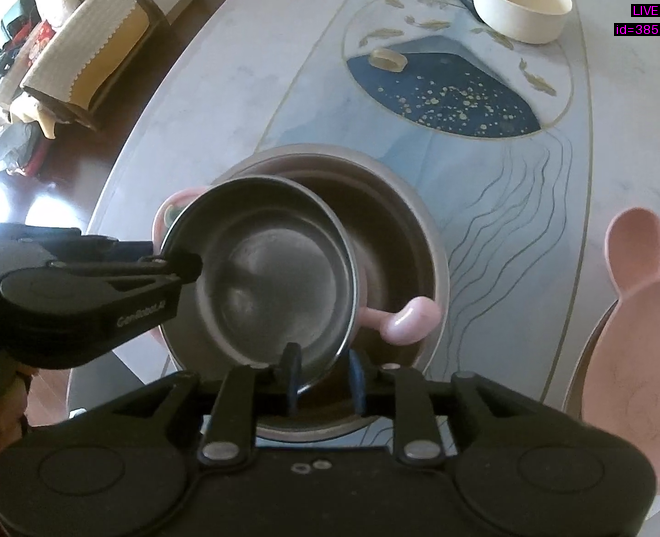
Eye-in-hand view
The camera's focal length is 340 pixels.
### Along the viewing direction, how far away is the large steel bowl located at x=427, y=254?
18.7 cm

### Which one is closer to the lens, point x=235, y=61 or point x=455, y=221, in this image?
Point x=455, y=221

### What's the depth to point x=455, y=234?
24.0 cm

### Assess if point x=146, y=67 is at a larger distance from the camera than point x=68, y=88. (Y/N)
Y

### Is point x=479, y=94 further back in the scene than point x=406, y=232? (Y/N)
Y

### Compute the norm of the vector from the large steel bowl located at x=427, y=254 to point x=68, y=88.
181.5 cm

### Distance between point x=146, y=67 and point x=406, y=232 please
201.4 cm

